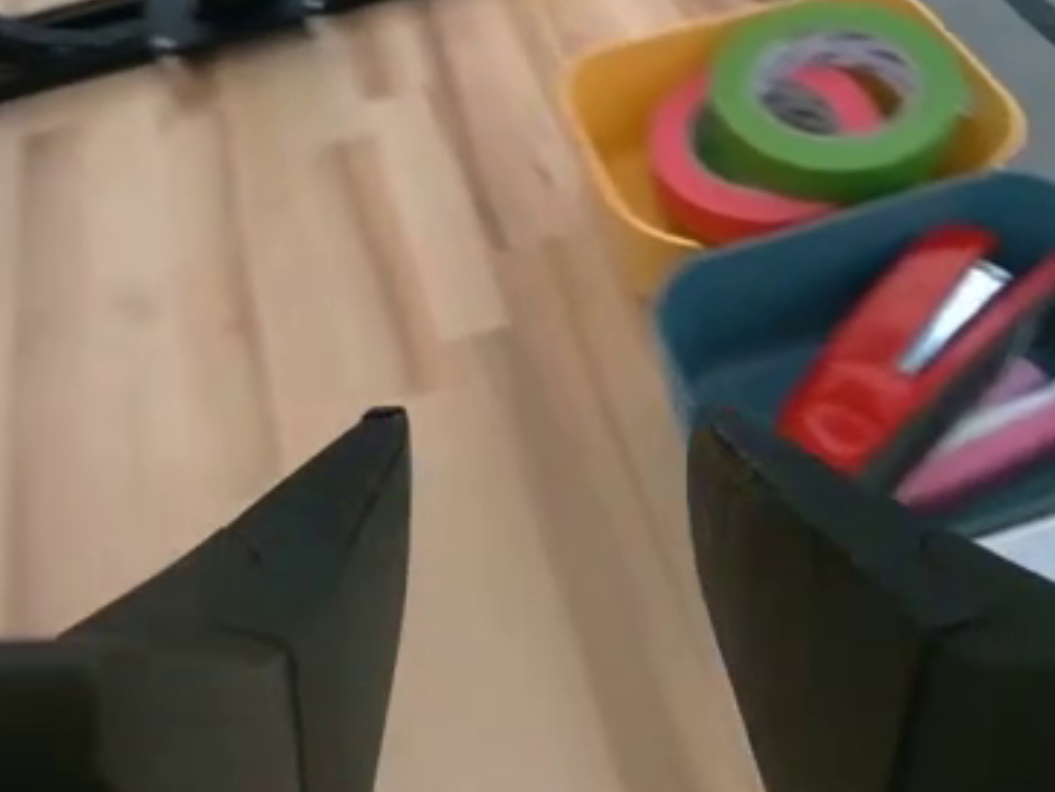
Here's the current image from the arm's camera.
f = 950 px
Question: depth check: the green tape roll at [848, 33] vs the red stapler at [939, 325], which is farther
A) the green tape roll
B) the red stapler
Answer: A)

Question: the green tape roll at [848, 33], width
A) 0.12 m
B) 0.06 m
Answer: A)

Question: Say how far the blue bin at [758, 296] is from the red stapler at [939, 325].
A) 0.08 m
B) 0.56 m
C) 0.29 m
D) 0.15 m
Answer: A)

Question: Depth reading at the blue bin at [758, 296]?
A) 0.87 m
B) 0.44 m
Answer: B)

